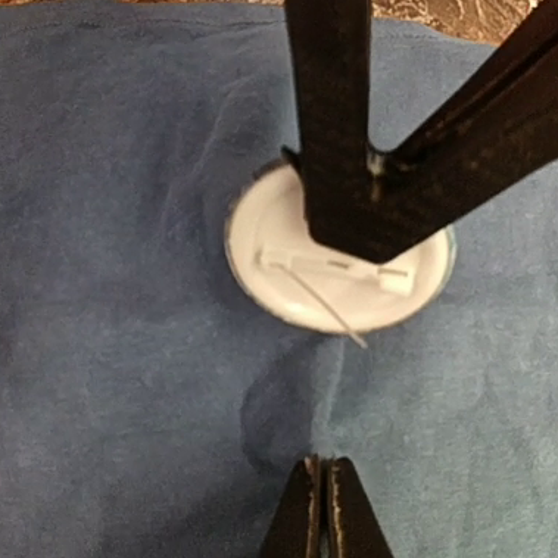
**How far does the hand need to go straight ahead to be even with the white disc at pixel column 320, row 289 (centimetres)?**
1.9 centimetres

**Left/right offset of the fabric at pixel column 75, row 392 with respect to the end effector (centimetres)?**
Left 6.3 centimetres

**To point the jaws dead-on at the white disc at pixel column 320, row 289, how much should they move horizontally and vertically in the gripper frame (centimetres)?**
Left 0.1 centimetres, up 3.4 centimetres

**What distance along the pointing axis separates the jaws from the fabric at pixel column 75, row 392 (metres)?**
0.022 metres

